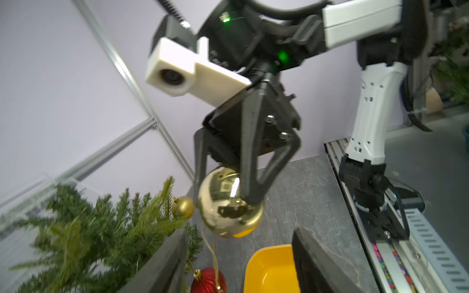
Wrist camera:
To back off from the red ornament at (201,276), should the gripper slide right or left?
right
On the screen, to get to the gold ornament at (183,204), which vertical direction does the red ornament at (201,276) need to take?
up
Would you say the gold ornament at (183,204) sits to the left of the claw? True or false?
True.
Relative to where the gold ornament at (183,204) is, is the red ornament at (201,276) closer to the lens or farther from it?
closer
